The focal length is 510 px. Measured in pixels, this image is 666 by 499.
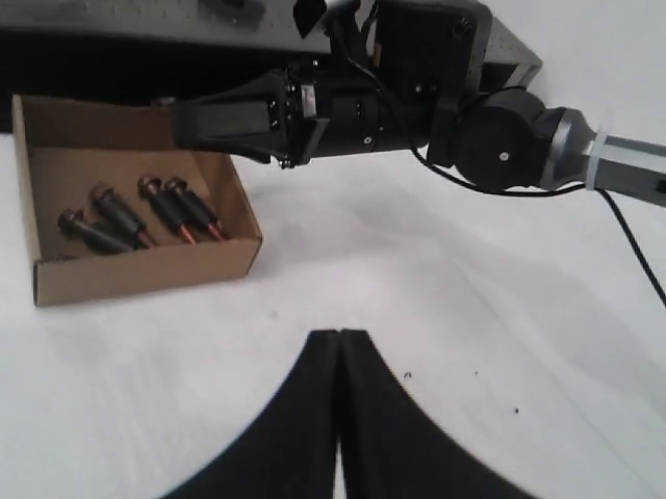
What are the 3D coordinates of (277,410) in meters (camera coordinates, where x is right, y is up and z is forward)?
(-0.009, -0.029, 0.082)

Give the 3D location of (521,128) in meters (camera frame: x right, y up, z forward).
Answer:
(0.122, 0.064, 0.334)

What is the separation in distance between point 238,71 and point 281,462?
1.819 ft

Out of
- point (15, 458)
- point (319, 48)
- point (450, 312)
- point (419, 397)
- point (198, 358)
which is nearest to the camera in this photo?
point (15, 458)

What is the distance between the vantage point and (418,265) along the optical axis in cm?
53.1

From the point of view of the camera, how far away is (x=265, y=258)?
45.7cm

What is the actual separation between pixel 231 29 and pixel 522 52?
0.567m

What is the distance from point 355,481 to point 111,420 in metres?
0.301

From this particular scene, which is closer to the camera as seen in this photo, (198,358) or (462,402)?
(198,358)

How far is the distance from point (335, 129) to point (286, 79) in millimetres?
45

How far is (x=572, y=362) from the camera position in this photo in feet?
1.722

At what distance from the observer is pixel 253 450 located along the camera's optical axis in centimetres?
7.0

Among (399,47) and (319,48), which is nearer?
(399,47)

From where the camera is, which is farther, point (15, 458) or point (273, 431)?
point (15, 458)

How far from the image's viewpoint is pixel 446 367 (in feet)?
1.504

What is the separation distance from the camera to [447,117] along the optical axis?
351mm

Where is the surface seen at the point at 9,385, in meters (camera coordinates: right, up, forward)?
(-0.199, -0.097, 0.318)

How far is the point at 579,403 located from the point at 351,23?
403 mm

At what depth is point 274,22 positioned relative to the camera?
602 millimetres

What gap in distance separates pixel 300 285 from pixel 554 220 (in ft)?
1.337

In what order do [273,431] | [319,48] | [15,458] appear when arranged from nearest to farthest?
[273,431], [15,458], [319,48]

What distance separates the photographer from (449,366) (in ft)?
1.510

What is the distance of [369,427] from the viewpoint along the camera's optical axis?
3.01 inches
